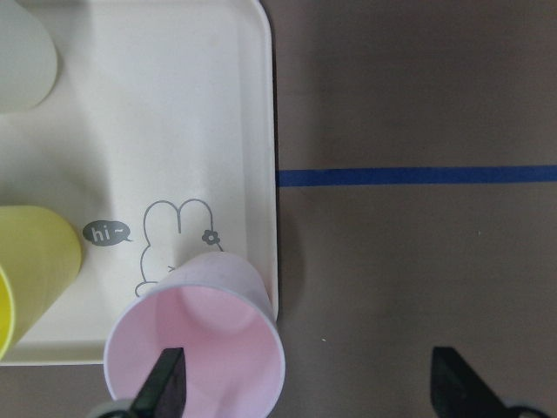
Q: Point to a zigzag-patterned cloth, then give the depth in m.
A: I don't see a zigzag-patterned cloth.
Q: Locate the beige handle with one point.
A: The camera can't see the beige handle from here.
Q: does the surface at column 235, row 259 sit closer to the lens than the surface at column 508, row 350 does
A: yes
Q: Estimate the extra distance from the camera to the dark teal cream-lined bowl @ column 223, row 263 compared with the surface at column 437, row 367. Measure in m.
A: I don't see a dark teal cream-lined bowl.
